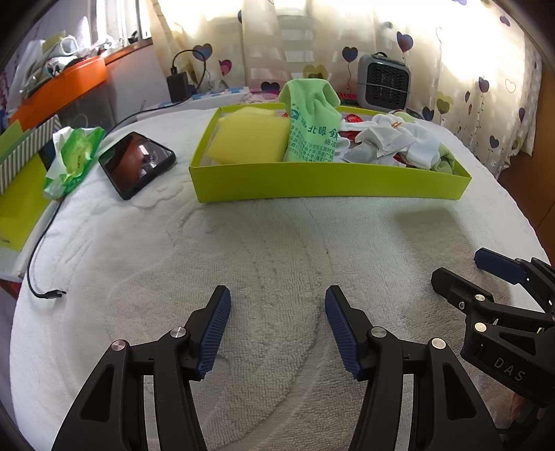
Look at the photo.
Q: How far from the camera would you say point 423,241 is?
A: 0.145 m
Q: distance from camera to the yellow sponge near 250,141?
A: 0.159 m
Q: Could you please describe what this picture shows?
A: The picture shows a gripper over a pale tabletop, with a filled open box towards the back and a heart-patterned curtain behind it.
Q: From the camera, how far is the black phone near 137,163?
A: 0.199 m
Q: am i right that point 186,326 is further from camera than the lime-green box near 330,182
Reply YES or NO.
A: NO
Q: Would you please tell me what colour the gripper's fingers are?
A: The gripper's fingers are black.
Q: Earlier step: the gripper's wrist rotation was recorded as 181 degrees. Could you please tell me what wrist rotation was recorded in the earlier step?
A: The recorded wrist rotation was 181 degrees.
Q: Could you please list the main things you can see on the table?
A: I can see a shallow box holding a sponge-like block and crumpled cloths or wrappers, a phone-like device, a small boxy device and some cables.
